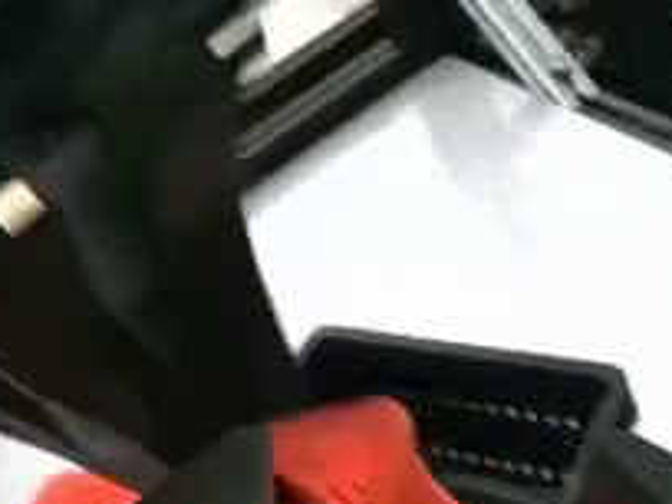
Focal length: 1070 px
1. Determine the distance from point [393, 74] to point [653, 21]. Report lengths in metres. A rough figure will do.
0.18 m
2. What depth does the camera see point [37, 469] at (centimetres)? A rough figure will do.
47 cm
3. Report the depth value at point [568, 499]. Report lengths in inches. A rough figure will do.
11 in
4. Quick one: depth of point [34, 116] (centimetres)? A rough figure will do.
14 cm
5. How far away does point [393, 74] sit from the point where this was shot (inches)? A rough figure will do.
23 in
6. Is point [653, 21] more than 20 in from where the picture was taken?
Yep
